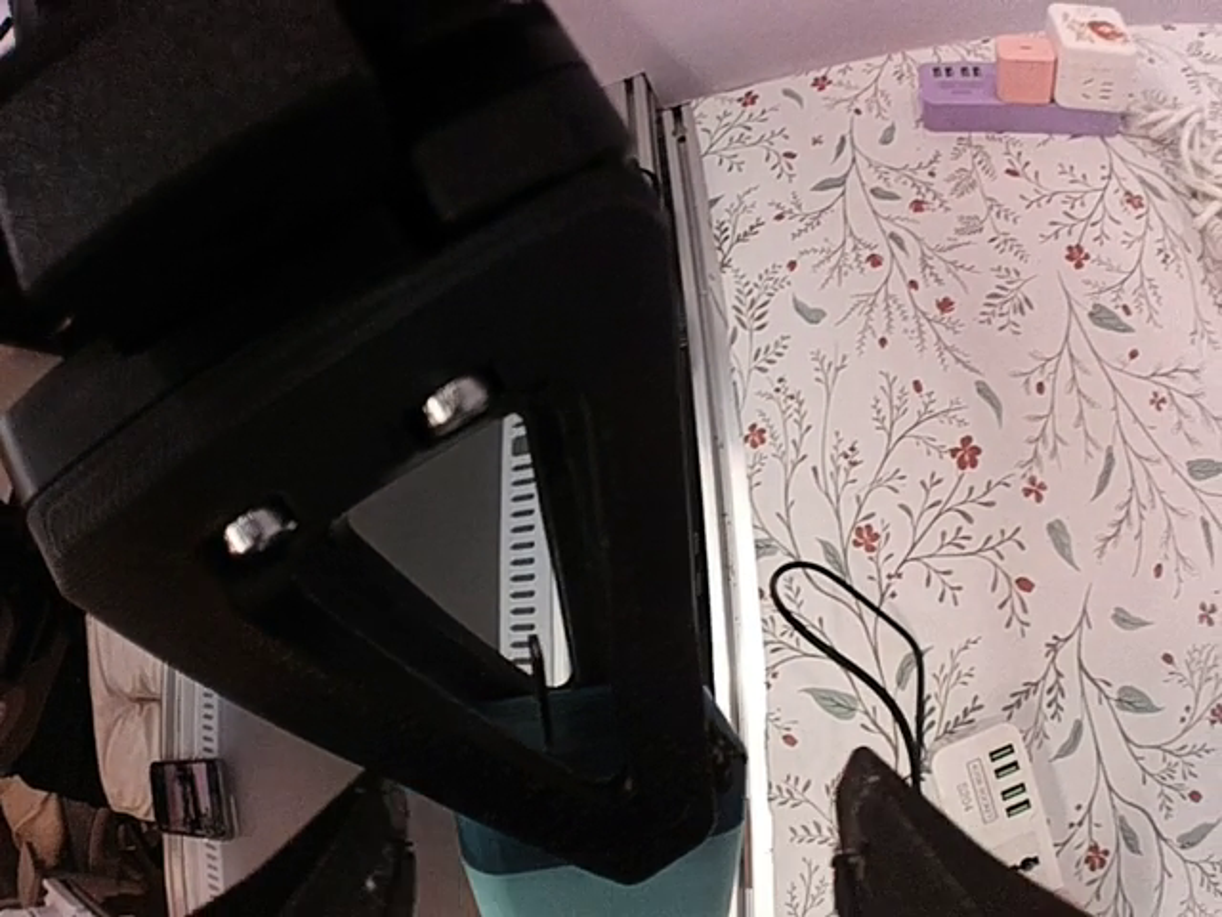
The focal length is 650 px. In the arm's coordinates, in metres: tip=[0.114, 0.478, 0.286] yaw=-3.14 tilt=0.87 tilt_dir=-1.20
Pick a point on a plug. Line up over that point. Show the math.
Plug: pixel (997, 788)
Where the gripper would land: (621, 791)
Gap right in the image ≈ 0.094 m
Gap up in the image ≈ -0.049 m
Image right, in the arm's axes = (cos(yaw), sin(yaw)) = (cos(-3.14), sin(-3.14)) = (-1.000, -0.002)
Image up, in the arm's axes = (-sin(yaw), cos(yaw)) = (0.002, -1.000)
Move = gap right · image right + gap up · image up = 0.094 · (-1.000, -0.002) + (-0.049) · (0.002, -1.000) = (-0.094, 0.049) m
Target = tip + move = (0.114, 0.478) + (-0.094, 0.049) = (0.020, 0.527) m
Length of the move = √((-0.094)² + 0.049²) = 0.106 m
Lined up already (within 0.02 m)? 0.106 ≥ 0.02, so no
